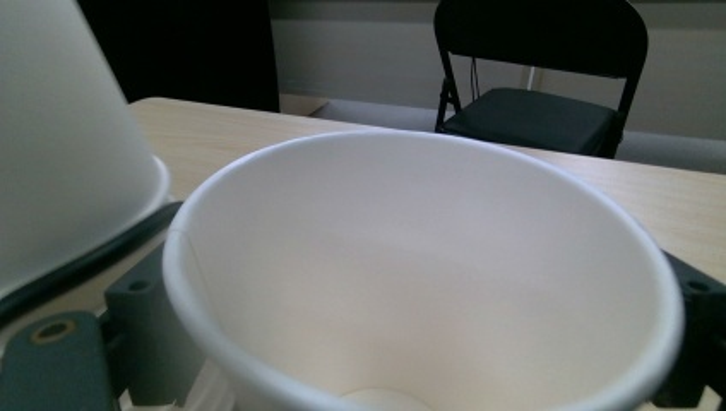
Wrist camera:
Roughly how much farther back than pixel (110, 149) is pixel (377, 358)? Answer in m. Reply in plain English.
It's 0.021 m deeper.

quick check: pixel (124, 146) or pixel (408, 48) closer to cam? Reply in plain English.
Closer: pixel (124, 146)

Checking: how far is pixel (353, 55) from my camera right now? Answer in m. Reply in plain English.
Estimated at 1.629 m.

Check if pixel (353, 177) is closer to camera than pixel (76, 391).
no

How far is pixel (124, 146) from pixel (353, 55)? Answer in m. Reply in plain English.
Just about 1.651 m.

